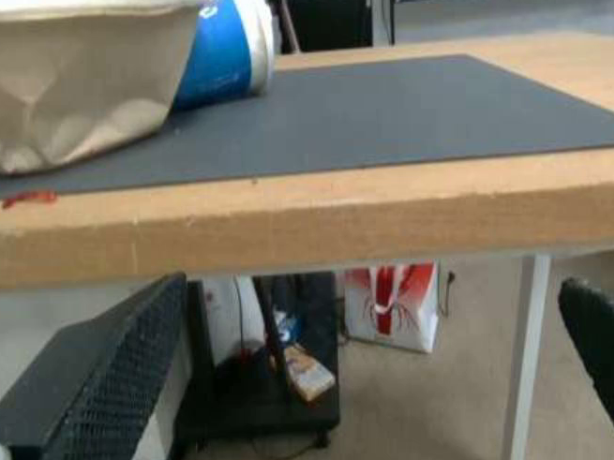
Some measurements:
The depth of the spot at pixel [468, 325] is 145.5 centimeters.
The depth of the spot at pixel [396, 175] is 19.6 centimeters.
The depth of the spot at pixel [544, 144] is 20.7 centimeters.
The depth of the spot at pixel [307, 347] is 128.9 centimeters.
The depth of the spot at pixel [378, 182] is 19.1 centimeters.
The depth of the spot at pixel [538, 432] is 105.7 centimeters.
